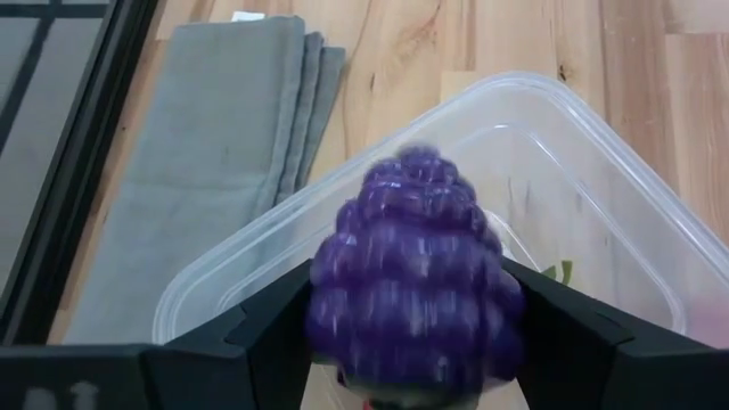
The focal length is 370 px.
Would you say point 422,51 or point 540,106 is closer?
point 540,106

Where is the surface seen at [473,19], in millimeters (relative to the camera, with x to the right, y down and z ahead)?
(71, -127, 246)

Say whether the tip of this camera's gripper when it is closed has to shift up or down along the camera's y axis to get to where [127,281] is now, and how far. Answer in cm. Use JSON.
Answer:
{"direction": "down", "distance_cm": 2.3}

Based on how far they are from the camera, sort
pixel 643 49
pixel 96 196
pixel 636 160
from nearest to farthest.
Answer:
pixel 636 160
pixel 643 49
pixel 96 196

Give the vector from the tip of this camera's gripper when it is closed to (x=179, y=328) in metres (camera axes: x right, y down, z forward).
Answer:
(-0.077, 0.023, 0.020)

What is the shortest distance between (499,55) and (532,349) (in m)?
0.208

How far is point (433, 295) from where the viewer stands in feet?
0.241

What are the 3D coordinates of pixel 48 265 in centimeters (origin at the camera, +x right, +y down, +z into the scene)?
(-19.8, 3.5, 22.6)

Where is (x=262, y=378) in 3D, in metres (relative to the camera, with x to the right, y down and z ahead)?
(-0.018, 0.029, 0.063)

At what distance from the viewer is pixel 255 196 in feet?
0.707

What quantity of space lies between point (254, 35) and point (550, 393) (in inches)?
9.97

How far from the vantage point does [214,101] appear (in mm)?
241

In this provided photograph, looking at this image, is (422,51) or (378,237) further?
(422,51)

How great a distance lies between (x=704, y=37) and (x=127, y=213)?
0.367 metres

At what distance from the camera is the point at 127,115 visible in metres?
0.266

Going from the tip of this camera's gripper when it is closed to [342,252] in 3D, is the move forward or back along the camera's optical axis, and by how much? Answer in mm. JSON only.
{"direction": "back", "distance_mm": 28}

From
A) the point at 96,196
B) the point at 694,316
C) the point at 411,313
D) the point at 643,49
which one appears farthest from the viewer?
the point at 96,196

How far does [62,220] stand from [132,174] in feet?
0.175

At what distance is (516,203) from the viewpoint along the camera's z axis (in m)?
0.208

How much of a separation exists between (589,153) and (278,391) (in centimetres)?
12.6

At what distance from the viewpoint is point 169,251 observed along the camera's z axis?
0.213 meters

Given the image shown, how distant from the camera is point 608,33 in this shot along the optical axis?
22.8cm

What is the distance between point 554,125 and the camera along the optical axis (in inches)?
5.47

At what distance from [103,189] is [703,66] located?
38.6 cm

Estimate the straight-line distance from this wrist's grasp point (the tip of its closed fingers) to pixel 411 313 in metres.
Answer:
0.038

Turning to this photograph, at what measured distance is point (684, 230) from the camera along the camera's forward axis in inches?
4.49

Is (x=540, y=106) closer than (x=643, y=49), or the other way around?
(x=540, y=106)
